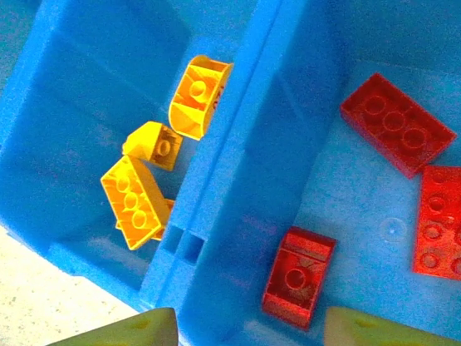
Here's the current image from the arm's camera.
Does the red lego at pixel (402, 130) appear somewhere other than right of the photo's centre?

No.

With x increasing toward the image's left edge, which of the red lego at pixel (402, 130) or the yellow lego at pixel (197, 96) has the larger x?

The yellow lego.

